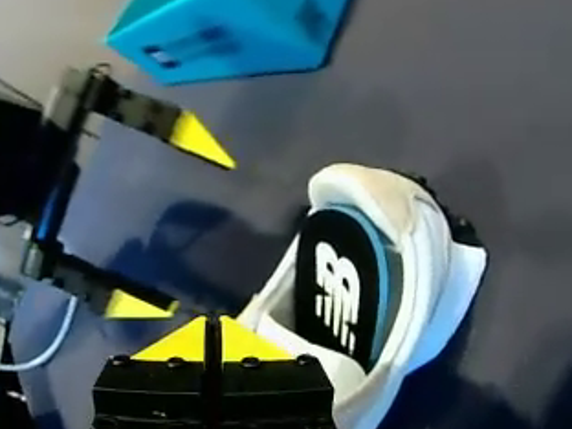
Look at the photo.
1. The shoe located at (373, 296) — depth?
around 17.0 centimetres
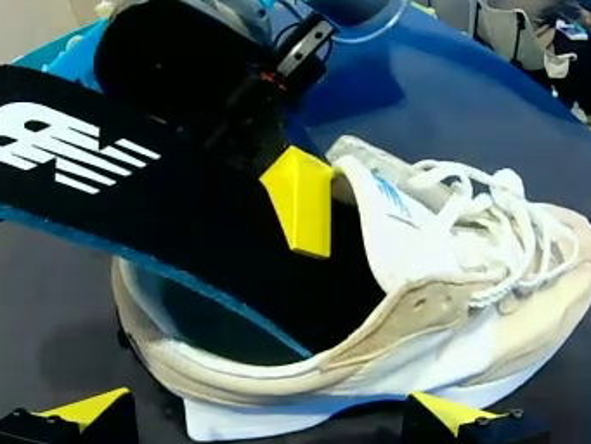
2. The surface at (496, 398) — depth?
around 16.3 centimetres
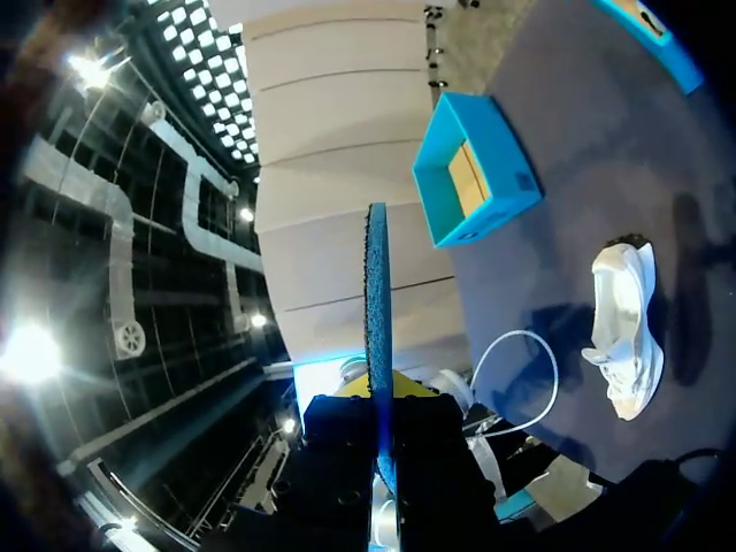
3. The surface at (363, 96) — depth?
around 180.1 centimetres
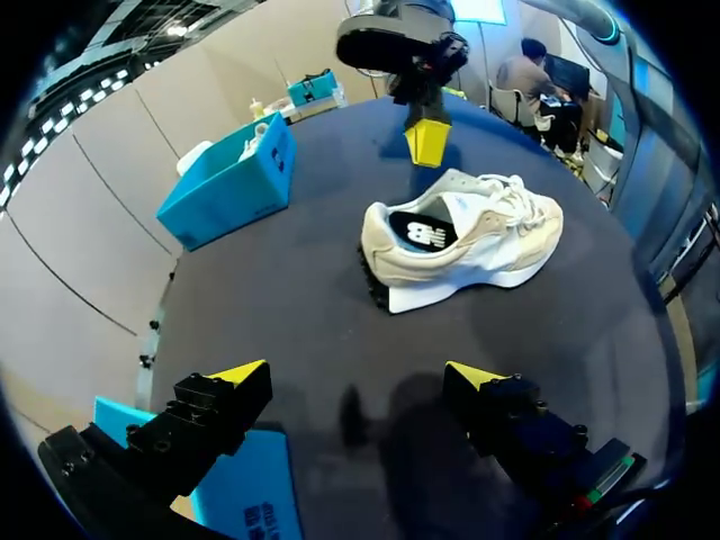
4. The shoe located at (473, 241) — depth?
around 19.6 centimetres
